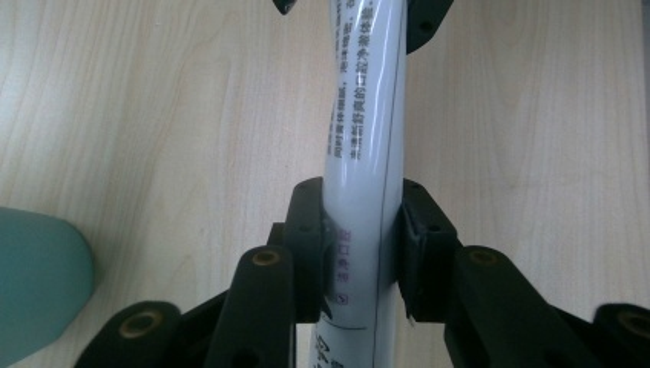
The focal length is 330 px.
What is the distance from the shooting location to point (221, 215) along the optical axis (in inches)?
7.13

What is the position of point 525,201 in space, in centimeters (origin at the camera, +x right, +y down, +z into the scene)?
(10.5, 0.9, 17.4)

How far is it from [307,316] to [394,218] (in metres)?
0.03

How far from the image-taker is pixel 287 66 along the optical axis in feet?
0.63

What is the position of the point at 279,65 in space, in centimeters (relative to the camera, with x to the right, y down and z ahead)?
(-2.6, -6.9, 19.3)

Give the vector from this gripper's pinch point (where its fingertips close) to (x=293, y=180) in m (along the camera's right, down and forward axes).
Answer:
(-0.027, -0.010, 0.069)

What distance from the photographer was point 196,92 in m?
0.19

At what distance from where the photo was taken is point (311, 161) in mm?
184

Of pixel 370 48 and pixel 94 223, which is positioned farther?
pixel 94 223

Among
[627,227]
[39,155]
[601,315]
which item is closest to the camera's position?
[601,315]

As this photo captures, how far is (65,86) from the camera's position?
0.645 feet

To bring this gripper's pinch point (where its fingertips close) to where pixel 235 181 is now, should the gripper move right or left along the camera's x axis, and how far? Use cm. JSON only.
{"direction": "left", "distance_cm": 5.9}

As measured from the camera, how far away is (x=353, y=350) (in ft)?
0.27

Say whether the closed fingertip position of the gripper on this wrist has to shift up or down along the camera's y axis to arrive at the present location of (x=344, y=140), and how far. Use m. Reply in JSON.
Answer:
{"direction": "up", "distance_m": 0.018}

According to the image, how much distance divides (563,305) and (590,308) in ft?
0.04

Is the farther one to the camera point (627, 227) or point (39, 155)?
point (39, 155)

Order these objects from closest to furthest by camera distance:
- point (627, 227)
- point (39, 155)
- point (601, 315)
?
point (601, 315), point (627, 227), point (39, 155)

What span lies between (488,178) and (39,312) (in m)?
0.22

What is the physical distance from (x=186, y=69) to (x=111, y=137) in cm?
5.8

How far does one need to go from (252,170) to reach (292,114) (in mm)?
39

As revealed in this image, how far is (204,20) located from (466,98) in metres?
0.16

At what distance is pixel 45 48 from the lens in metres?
0.20

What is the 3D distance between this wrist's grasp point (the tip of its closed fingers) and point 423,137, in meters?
0.09

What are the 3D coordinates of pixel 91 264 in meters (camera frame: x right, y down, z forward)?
(-0.125, 0.043, 0.176)

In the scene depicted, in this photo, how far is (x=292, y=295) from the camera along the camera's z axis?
61 mm

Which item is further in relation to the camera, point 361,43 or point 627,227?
point 627,227

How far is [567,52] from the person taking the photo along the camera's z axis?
0.19 meters
